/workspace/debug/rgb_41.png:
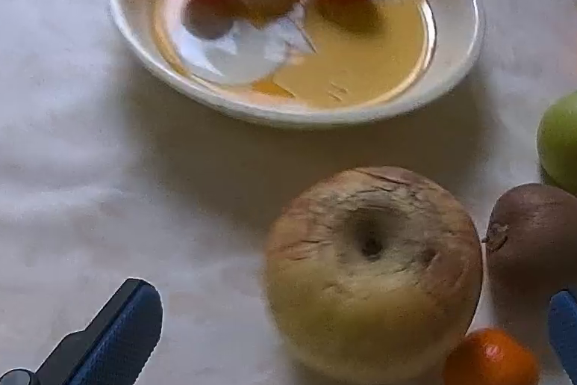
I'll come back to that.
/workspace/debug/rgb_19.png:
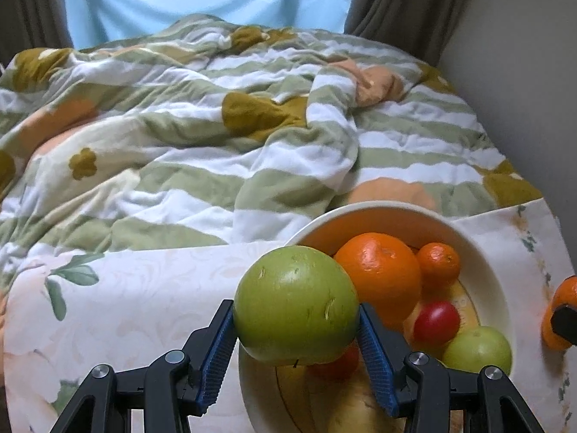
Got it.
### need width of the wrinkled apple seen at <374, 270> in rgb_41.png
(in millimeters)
Maybe 65 millimeters.

